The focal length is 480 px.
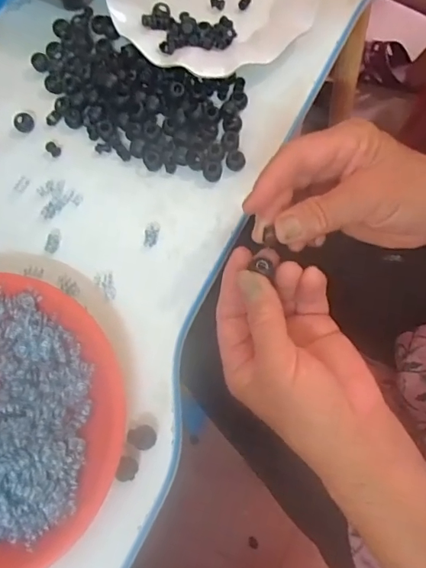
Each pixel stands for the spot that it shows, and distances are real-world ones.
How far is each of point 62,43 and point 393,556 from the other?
17.80 inches

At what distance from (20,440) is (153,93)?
0.909 ft

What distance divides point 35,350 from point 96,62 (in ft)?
0.798

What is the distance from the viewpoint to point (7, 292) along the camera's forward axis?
0.329 meters

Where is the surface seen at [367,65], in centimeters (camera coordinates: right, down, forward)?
(35.8, -50.7, 109.8)

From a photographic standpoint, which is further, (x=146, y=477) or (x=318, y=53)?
(x=318, y=53)

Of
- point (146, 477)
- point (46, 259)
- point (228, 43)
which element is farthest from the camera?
point (228, 43)

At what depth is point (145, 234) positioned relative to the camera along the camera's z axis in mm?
363

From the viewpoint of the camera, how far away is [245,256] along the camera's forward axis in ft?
0.984

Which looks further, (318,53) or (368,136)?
(318,53)

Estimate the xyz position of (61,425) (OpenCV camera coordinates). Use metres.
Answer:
(-0.100, 0.093, 0.315)

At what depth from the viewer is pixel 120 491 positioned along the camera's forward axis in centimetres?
31.1

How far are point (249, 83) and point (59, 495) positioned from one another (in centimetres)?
33.6

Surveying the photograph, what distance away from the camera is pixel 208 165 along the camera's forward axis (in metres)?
0.370

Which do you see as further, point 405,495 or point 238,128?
point 238,128

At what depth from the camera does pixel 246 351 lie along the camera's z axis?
0.989ft

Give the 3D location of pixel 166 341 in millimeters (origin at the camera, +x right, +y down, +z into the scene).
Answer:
(-33, 41, 339)

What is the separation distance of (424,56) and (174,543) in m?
1.099

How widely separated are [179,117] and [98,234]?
0.368 ft

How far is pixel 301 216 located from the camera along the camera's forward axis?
0.938 feet

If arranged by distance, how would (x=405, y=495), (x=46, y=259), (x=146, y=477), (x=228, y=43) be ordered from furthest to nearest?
(x=228, y=43)
(x=46, y=259)
(x=146, y=477)
(x=405, y=495)

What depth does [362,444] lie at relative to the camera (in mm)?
271

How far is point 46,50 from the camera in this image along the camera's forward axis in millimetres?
411
